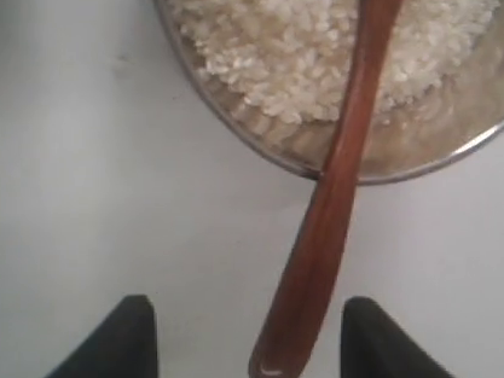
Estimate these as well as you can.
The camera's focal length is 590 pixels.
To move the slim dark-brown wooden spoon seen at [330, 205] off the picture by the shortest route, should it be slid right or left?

right

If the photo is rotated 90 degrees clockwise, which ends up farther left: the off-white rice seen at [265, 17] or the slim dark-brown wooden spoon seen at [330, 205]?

the slim dark-brown wooden spoon

